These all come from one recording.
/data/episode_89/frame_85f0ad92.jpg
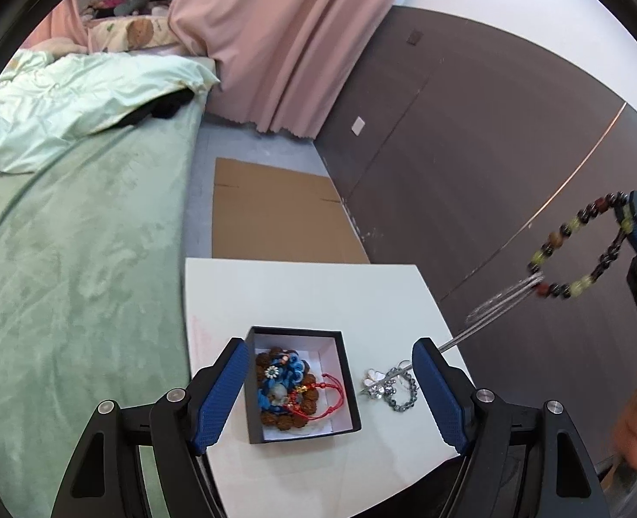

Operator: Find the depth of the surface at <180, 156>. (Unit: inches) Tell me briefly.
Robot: Maybe 19.1 in.
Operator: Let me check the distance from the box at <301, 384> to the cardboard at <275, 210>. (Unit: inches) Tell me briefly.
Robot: About 39.1 in, straight-line.
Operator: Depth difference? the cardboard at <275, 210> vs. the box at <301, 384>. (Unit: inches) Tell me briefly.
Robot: Approximately 35.8 in.
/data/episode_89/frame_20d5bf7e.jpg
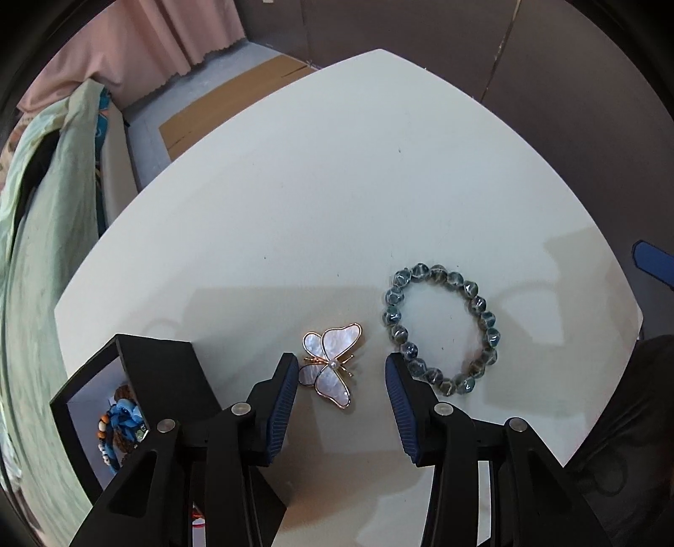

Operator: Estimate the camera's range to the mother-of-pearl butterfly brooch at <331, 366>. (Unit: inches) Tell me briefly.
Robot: Around 4.9 in.
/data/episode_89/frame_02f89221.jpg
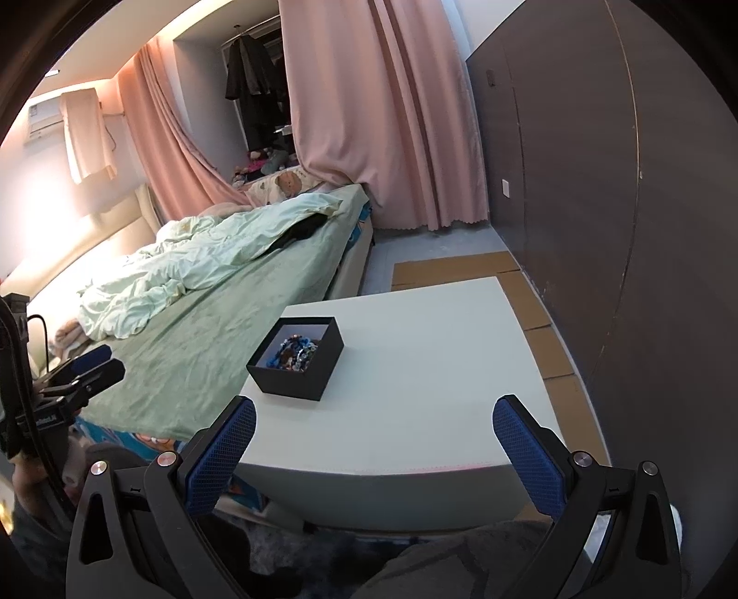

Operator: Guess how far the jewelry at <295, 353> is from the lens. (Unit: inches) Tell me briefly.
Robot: Close to 16.8 in.
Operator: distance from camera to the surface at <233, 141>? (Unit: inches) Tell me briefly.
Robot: About 82.9 in from the camera.
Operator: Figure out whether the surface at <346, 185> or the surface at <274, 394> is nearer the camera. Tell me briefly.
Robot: The surface at <274, 394>, by the look of it.
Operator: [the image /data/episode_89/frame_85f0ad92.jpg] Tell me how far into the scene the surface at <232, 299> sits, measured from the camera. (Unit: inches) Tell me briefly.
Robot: 13.0 in from the camera.
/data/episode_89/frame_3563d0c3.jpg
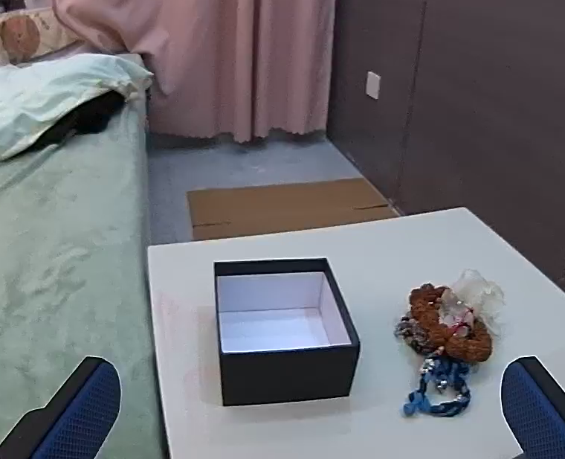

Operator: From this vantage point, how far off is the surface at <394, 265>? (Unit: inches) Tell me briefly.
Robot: Looks like 20.4 in.
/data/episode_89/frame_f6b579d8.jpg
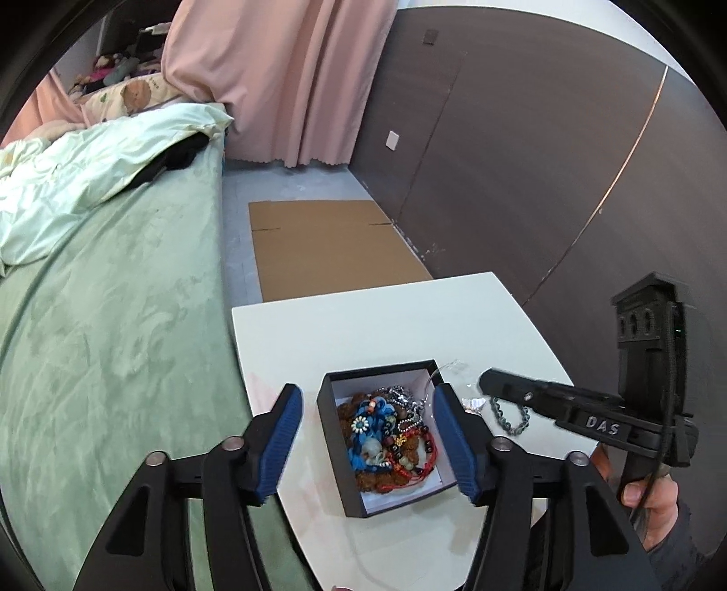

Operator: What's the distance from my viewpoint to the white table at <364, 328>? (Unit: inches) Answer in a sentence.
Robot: It's about 13.2 in away.
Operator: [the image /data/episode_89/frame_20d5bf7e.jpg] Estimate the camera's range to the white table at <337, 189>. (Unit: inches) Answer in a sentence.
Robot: It's roughly 5.7 in from the lens.
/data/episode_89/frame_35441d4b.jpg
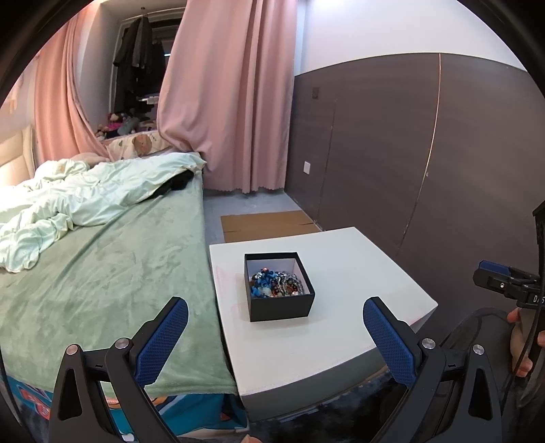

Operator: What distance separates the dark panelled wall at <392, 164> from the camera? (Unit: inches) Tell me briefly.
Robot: Roughly 32.5 in.
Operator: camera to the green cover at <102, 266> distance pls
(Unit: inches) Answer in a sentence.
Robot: The camera is 15.2 in from the green cover at <102, 266>.
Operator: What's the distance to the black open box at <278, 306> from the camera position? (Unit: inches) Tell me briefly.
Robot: Around 12.7 in.
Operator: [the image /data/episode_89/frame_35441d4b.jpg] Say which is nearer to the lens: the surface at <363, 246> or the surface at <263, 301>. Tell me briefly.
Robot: Looks like the surface at <263, 301>.
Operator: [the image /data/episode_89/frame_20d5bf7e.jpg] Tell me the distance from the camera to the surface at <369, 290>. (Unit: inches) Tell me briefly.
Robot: Depth: 5.2 in.
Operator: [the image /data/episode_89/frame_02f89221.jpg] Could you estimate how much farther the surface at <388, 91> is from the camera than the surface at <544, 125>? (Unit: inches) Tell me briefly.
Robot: 24.6 in behind.
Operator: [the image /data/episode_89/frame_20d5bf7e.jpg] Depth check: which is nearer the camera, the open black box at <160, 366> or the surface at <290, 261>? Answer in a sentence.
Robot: That would be the open black box at <160, 366>.
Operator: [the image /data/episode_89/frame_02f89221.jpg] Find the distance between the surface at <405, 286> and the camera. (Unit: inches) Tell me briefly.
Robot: 56.4 in or so.
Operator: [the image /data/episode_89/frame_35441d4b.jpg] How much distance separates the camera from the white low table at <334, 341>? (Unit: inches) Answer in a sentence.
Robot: It's 12.1 in away.
